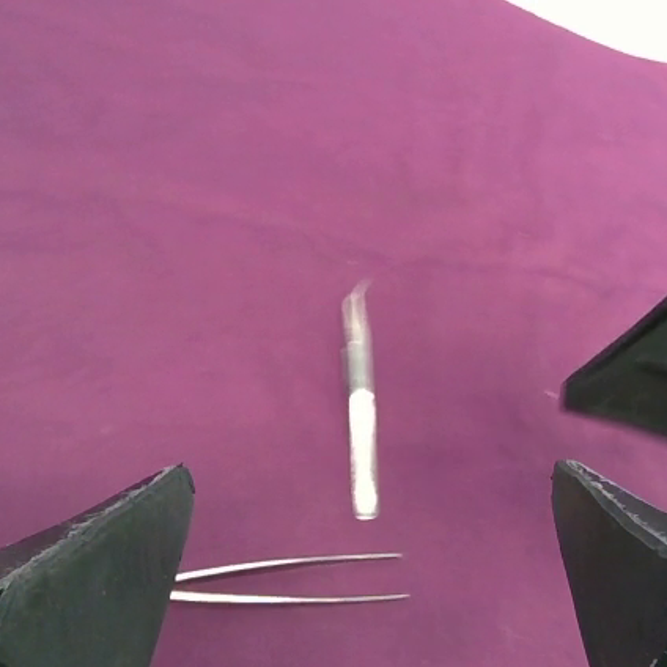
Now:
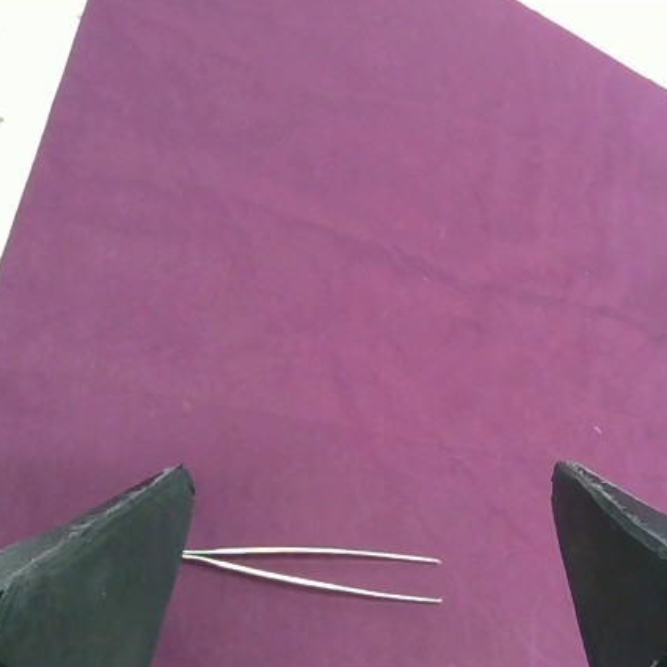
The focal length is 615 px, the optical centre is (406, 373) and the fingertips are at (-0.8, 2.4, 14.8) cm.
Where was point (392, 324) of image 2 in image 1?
[323, 314]
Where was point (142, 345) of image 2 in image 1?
[48, 371]
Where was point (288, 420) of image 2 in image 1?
[221, 430]
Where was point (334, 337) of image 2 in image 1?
[262, 335]
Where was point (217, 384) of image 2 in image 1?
[138, 402]
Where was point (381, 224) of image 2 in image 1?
[301, 209]
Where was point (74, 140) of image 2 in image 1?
out of view
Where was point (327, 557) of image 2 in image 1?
[279, 569]
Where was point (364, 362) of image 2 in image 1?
[297, 357]
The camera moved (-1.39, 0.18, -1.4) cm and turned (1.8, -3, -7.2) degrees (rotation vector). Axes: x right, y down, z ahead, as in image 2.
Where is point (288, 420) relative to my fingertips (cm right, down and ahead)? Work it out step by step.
In image 1: (221, 430)
Lens distortion: small
With the camera's turn undone = (221, 430) rotated by (-1.8, 3, 7.2) degrees = (248, 427)
Shift in x = 248 − 288 = -40 px
Pixels from centre = 248 − 406 = -158 px
Depth = (focal length × move right − pixels from centre × move ahead) ÷ shift = (615 × (-1.39) − (-158) × (-1.4)) ÷ (-40) = (-854.85 − 221.2) ÷ (-40) = -1076.05 ÷ (-40) = 26.9 cm
Right of the camera = (x − centre x) × depth ÷ focal length = (288 − 406) × 26.9 ÷ 615 = -5.2 cm
Down from the camera = (y − centre y) × depth ÷ focal length = (420 − 373) × 26.9 ÷ 615 = 2.1 cm
Offset = (right, down, depth) − fingertips = (-5.2, 2.1, 26.9) − (-0.8, 2.4, 14.8) = (-4.4, -0.3, 12.1) cm
Between the fingers? no
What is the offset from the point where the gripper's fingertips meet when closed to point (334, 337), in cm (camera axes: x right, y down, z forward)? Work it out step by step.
In image 1: (262, 335)
Lens distortion: small
With the camera's turn undone = (262, 335) rotated by (-1.8, 3, 7.2) degrees = (300, 339)
Shift in x = 300 − 334 = -34 px
Pixels from centre = 300 − 406 = -106 px
Depth = (focal length × move right − pixels from centre × move ahead) ÷ shift = (615 × (-1.39) − (-106) × (-1.4)) ÷ (-34) = (-854.85 − 148.4) ÷ (-34) = -1003.25 ÷ (-34) = 29.5 cm
Right of the camera = (x − centre x) × depth ÷ focal length = (334 − 406) × 29.5 ÷ 615 = -3.5 cm
Down from the camera = (y − centre y) × depth ÷ focal length = (337 − 373) × 29.5 ÷ 615 = -1.7 cm
Offset = (right, down, depth) − fingertips = (-3.5, -1.7, 29.5) − (-0.8, 2.4, 14.8) = (-2.7, -4.1, 14.7) cm
Between the fingers? no
